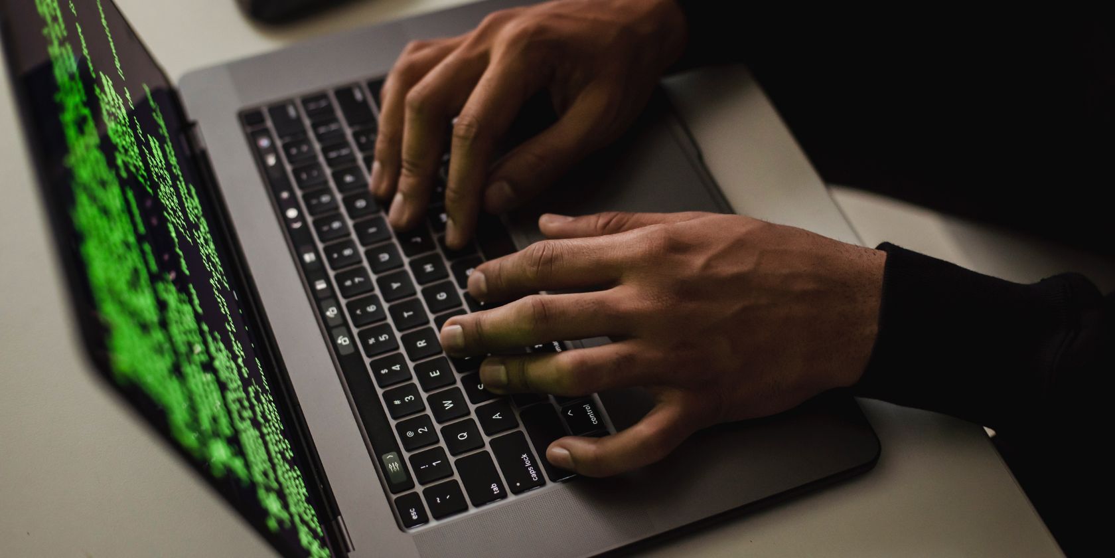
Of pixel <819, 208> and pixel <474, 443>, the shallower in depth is pixel <474, 443>.
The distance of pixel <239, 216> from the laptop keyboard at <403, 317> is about 12.1 centimetres.
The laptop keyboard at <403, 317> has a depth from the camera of 62.6 centimetres.
